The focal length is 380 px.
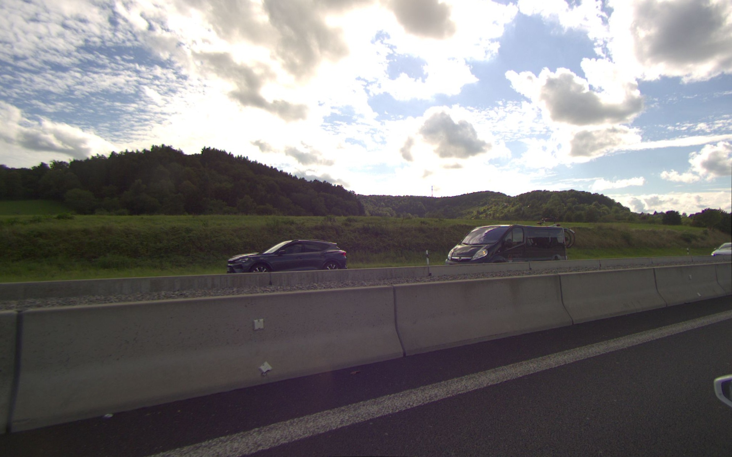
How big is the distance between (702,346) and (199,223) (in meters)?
25.2

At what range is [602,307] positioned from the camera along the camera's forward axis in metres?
6.94

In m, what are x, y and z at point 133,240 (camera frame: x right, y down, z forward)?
(-12.58, 0.49, 20.04)

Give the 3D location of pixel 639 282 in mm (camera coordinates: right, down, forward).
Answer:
(5798, 1055, 8033)

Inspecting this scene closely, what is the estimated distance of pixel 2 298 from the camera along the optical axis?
4.65m

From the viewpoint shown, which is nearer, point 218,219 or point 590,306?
point 590,306

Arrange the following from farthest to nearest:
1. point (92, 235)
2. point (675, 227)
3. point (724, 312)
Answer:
point (675, 227) > point (92, 235) > point (724, 312)

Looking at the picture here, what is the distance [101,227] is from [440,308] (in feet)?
72.2

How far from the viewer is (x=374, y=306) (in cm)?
454

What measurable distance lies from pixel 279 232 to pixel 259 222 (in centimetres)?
157

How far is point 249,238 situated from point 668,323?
21463mm

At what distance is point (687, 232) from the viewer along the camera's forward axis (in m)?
59.9

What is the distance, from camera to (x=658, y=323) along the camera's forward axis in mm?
6214

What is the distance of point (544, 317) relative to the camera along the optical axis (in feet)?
19.8

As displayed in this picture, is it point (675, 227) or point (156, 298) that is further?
point (675, 227)

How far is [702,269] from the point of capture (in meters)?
9.87

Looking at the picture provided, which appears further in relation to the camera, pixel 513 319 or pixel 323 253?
pixel 323 253

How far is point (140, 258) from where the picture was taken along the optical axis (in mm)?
19482

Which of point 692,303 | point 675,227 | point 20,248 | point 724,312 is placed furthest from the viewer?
point 675,227

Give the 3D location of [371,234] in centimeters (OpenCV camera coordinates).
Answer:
(25, 27, 2833)

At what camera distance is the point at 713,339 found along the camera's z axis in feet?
17.7

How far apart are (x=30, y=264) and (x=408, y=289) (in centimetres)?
1995

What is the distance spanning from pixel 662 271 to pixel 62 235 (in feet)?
80.5
